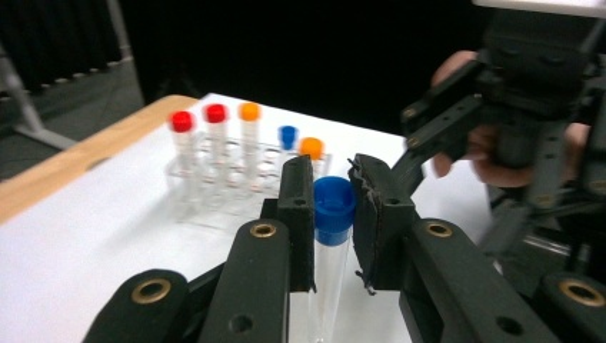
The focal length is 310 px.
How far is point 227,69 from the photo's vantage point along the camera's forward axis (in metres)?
1.272

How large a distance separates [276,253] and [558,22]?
0.167 m

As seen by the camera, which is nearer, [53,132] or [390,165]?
[390,165]

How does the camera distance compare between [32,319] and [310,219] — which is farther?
[32,319]

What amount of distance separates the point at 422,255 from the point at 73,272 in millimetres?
332

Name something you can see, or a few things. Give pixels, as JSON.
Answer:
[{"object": "clear test tube", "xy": [332, 200]}]

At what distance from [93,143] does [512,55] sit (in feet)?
1.785

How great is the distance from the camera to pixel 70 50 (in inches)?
78.05

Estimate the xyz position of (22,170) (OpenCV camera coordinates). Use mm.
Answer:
(-1202, -6, 1319)

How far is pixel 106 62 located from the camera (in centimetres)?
224.1

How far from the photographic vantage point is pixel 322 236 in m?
0.090

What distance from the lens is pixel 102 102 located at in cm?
185.2

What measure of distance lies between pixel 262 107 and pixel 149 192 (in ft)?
0.885

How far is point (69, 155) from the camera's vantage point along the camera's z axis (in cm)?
45.5

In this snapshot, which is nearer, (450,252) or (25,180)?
(450,252)

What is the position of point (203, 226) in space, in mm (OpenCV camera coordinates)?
(-109, 60, 340)

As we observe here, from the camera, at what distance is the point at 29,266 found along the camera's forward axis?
0.286m

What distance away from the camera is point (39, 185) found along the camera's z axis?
401mm
